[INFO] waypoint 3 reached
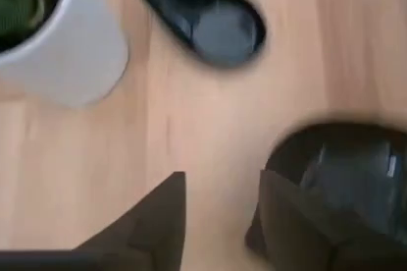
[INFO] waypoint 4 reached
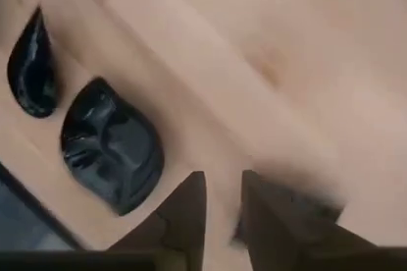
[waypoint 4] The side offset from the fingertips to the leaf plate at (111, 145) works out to 2.8 in left.
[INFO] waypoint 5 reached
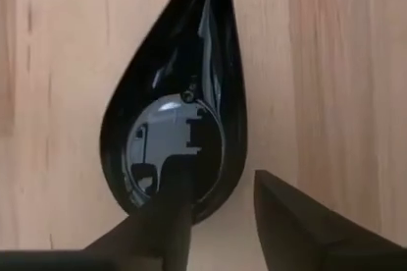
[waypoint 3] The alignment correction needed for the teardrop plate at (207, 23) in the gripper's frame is 0.1 in left and 1.9 in up.
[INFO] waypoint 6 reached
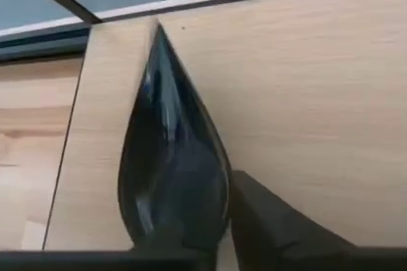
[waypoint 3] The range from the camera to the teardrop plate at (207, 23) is 7.9 in.
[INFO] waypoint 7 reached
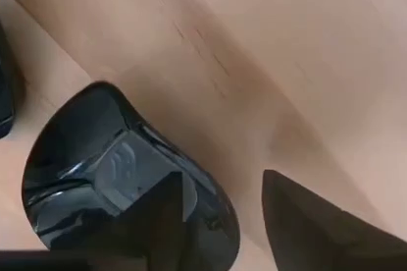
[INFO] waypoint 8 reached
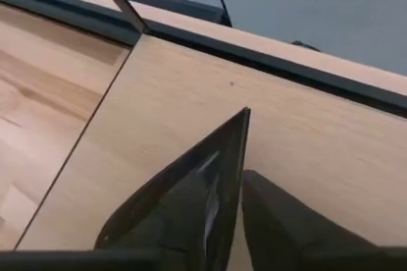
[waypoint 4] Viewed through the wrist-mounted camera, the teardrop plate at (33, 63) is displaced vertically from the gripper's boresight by 0.7 in up.
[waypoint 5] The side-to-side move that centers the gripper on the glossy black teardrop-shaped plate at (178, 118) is 0.6 in left.
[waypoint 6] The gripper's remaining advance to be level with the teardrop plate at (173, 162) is 0.8 in.
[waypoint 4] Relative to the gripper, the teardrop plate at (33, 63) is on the left.
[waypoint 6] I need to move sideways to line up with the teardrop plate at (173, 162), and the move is 0.8 in left.
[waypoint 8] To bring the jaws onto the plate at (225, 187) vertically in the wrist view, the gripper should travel 0.4 in down.
